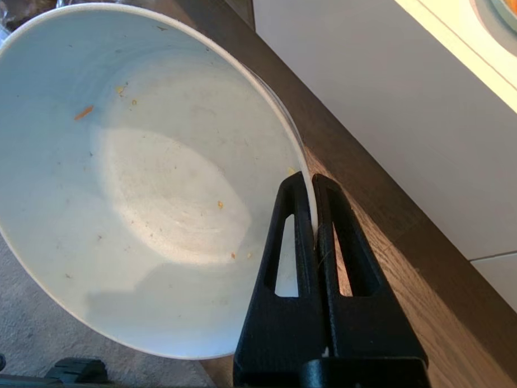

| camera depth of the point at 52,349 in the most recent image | 27 in |
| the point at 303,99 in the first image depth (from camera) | 32 in |
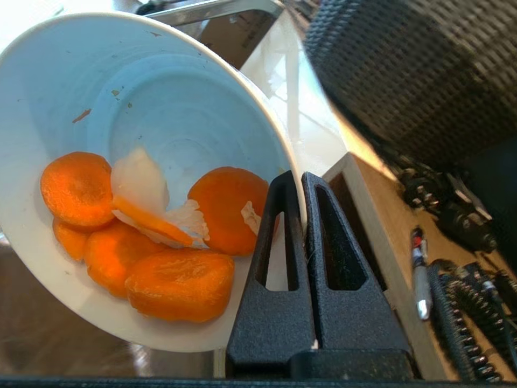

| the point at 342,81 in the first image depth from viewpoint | 22 in |
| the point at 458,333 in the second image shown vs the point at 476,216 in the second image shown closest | the point at 458,333 in the second image shown |
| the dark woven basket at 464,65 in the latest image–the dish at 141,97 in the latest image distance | 15 in |
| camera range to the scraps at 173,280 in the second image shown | 6 in |
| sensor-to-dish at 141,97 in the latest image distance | 6 in |
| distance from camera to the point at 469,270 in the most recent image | 13 in |
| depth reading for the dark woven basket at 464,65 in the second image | 15 in |
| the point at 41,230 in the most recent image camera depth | 6 in |
